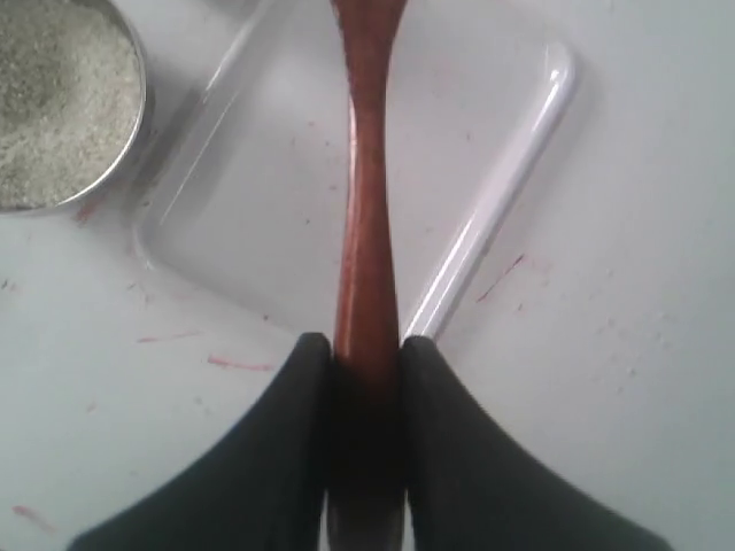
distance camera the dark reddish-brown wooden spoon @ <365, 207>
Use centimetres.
roughly 11.5 cm
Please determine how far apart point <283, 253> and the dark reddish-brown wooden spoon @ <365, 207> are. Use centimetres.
roughly 25.8 cm
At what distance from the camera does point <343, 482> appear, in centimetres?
roughly 10.6 cm
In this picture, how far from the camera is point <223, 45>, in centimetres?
roughly 37.7 cm
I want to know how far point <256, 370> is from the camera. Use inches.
roughly 14.3 in
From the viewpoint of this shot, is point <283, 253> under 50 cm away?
yes
